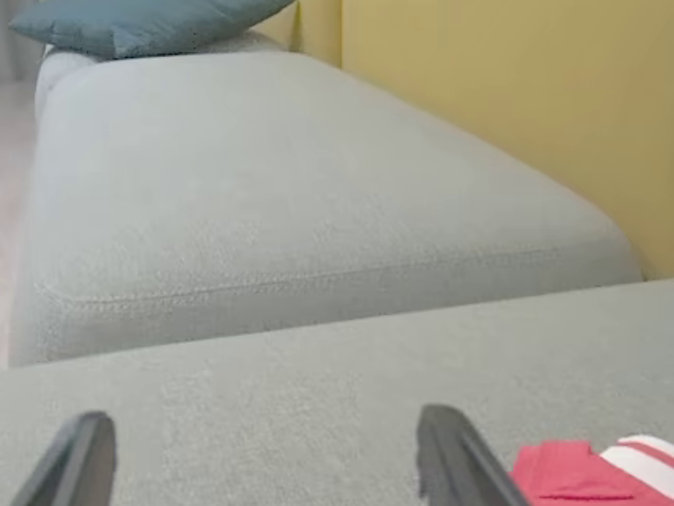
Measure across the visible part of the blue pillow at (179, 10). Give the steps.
True size ≈ 65.6 cm
Opposite edges: (9, 26), (295, 0)
Size in pixels = √((295 − 9)² + (26 − 0)²) = 287 px
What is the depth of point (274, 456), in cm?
33.4
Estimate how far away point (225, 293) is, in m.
0.61
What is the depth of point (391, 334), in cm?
43.9
